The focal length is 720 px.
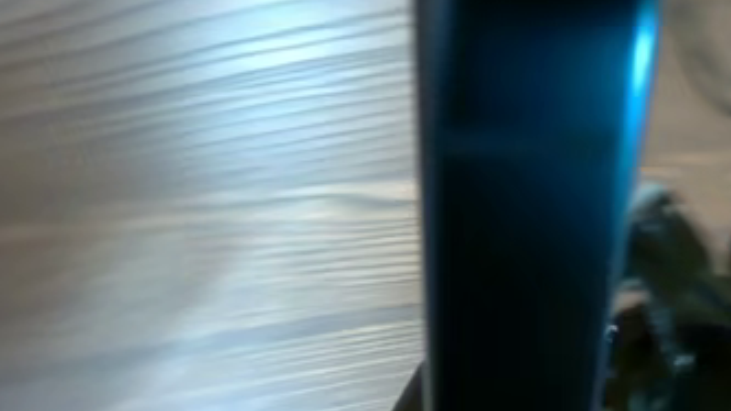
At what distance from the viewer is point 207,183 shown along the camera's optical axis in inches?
14.88

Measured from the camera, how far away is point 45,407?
1.215 feet

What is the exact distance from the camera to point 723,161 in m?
0.483

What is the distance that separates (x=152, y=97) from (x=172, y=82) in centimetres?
1.2

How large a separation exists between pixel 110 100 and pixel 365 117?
128 mm

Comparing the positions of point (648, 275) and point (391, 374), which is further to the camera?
point (391, 374)

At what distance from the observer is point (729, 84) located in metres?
0.477

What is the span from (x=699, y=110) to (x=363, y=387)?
0.293m

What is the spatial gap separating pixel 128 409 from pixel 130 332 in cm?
3.8

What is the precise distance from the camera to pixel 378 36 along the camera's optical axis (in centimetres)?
39.4

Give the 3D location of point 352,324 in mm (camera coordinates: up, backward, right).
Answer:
(-66, -413, -6)

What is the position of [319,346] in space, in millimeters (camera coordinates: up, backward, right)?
(-76, -408, -23)

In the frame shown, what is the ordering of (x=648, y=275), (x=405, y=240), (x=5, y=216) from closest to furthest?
(x=648, y=275)
(x=5, y=216)
(x=405, y=240)

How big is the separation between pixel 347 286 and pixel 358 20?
0.147m

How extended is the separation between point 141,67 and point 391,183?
0.143 meters

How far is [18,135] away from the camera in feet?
1.147

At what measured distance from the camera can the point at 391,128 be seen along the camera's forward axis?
40.4cm

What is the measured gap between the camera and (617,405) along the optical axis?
1.045 ft

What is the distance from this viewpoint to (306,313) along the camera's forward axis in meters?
0.404

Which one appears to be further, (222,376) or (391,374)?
(391,374)

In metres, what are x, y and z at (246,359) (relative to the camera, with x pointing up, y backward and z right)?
(-0.080, -0.397, -0.060)

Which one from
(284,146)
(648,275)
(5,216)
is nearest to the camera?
(648,275)

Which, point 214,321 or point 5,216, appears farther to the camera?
point 214,321
